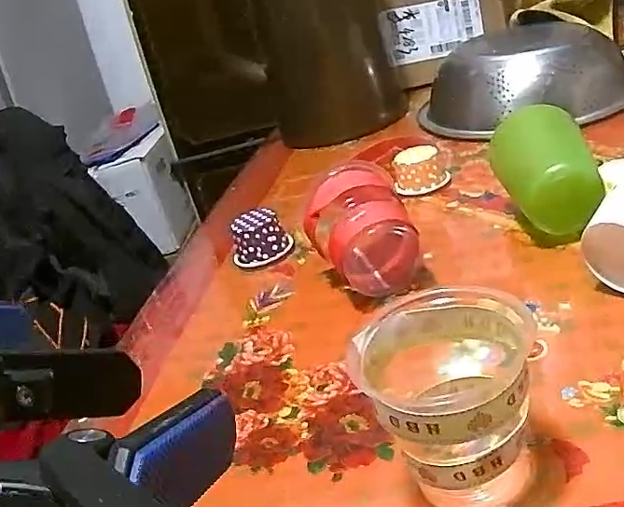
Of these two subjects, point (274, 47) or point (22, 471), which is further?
point (274, 47)

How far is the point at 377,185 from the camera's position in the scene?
1.488 feet

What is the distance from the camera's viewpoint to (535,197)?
1.423 ft

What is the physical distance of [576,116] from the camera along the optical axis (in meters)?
0.623

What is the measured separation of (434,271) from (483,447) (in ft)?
0.722

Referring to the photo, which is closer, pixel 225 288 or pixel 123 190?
pixel 225 288

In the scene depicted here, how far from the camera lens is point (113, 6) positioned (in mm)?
1892

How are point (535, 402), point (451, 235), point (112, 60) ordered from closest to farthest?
point (535, 402), point (451, 235), point (112, 60)

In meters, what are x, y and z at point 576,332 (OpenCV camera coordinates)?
(0.145, 0.044, 0.361)

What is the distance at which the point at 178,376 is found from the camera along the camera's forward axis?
0.449 meters

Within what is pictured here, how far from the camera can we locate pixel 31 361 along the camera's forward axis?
0.551ft

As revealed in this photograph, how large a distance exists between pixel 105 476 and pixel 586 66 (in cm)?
66.2

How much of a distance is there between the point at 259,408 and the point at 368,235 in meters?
0.124

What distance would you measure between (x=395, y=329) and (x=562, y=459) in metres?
0.098

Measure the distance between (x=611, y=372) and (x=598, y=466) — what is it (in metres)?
0.065

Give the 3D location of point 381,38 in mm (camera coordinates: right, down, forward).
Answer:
(74, -242, 757)

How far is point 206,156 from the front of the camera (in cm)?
151.5

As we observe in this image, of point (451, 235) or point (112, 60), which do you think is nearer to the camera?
point (451, 235)

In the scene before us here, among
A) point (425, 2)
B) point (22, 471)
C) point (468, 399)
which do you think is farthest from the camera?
point (425, 2)

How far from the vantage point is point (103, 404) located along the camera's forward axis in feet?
0.599

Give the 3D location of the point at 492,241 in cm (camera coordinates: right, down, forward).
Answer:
(12.6, -0.8, 47.6)

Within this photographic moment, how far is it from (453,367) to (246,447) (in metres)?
0.144

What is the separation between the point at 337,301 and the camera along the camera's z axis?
18.57 inches
